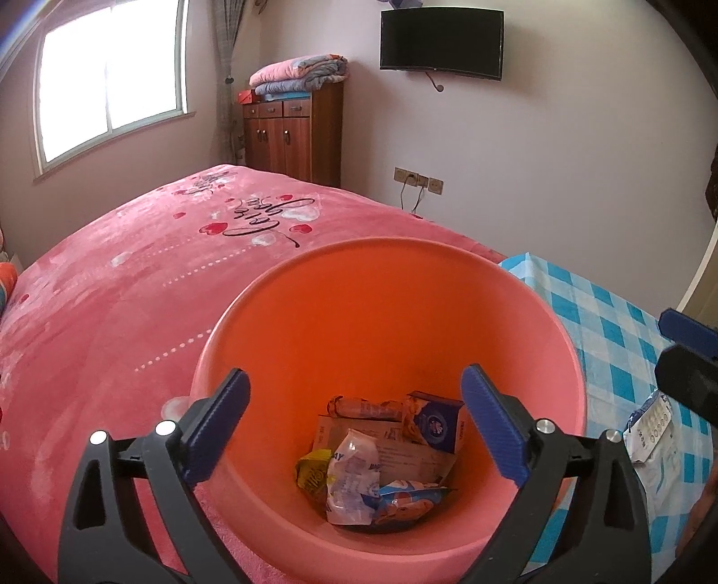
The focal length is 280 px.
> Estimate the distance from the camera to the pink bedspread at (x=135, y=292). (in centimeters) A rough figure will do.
48
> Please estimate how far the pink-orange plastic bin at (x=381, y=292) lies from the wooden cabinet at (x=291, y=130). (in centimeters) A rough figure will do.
186
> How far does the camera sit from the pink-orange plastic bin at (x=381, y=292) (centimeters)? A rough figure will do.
23
